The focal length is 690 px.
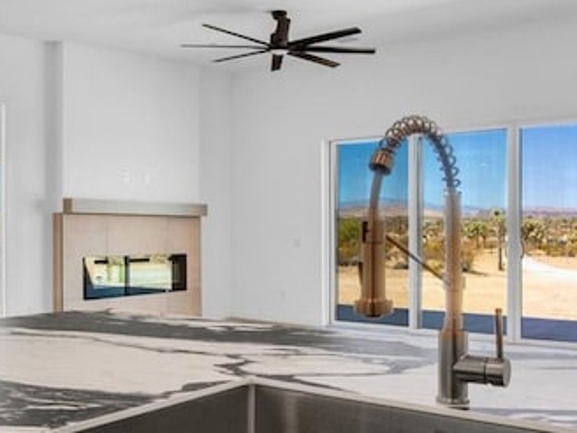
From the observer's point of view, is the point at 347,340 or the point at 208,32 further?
the point at 208,32

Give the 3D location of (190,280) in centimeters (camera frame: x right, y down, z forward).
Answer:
(-109, 72, 773)

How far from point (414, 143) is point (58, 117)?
3509 millimetres

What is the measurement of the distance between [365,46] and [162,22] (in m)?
2.06

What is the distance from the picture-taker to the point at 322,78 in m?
7.53

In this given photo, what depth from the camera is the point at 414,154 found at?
6993mm

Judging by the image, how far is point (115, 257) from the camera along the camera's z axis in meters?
7.12

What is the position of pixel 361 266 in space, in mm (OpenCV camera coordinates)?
(117, 81, 1093)

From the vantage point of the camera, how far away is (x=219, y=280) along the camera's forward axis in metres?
8.11

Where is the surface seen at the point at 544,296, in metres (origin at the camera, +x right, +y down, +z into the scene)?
(2.34, 0.73, 6.18)

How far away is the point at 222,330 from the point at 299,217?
5.67 metres

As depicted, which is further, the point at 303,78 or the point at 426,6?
the point at 303,78

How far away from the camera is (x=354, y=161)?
7490 mm

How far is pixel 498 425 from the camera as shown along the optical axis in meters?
1.04

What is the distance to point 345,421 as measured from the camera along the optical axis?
1.20m

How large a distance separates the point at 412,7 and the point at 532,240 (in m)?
2.33

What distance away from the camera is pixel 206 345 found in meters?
1.70

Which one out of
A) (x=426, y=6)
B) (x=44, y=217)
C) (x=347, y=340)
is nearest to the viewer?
(x=347, y=340)

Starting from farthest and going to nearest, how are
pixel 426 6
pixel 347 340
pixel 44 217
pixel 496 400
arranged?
pixel 44 217, pixel 426 6, pixel 347 340, pixel 496 400

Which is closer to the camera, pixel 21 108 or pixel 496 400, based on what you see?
pixel 496 400

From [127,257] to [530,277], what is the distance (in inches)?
158

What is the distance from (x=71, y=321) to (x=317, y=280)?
5376 mm

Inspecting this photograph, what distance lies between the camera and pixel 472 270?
21.5 feet
